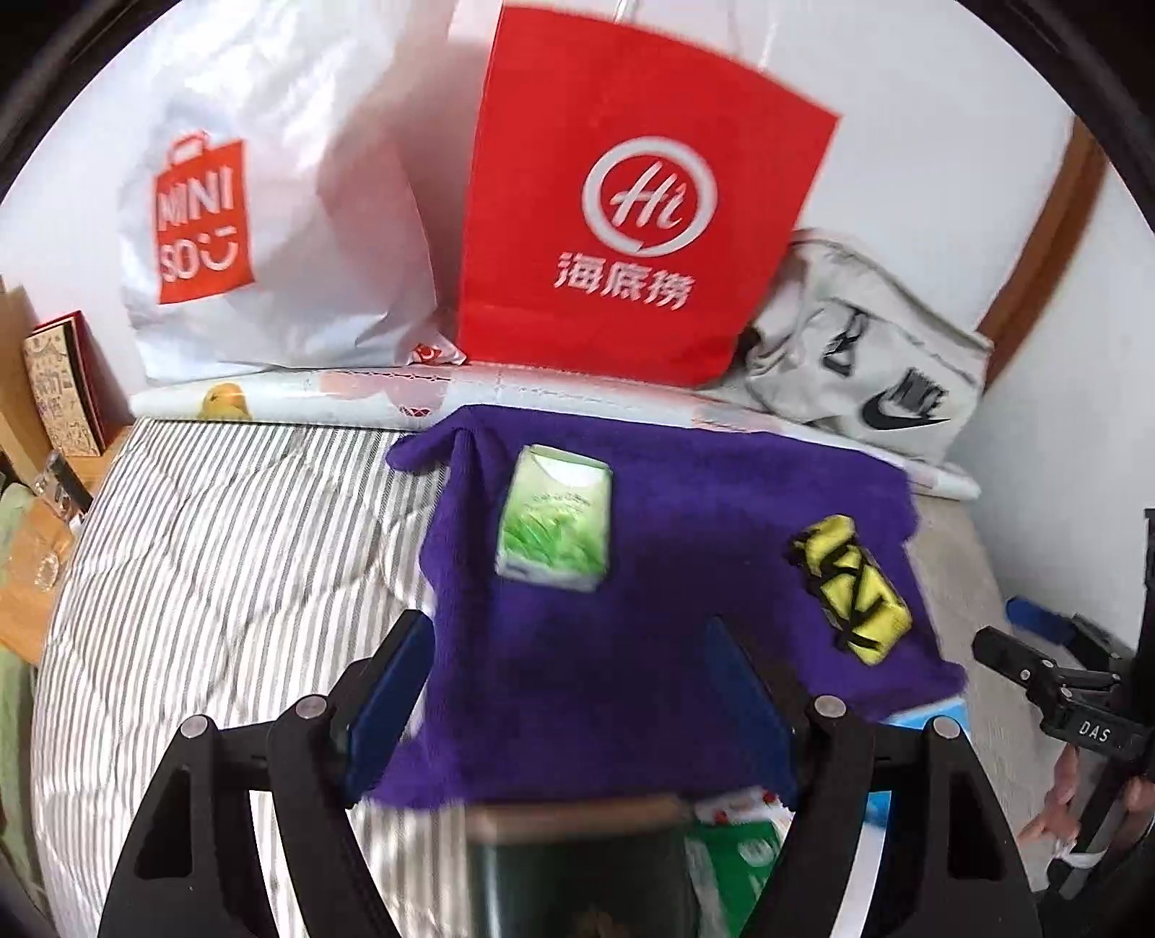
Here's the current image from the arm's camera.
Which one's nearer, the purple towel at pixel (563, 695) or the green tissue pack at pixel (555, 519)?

The purple towel is nearer.

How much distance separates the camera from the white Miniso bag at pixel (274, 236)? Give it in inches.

Close to 6.4 in.

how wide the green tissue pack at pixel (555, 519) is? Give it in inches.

2.2 in wide.

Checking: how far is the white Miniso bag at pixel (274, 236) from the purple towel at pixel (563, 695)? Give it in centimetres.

It comes to 27.9 cm.

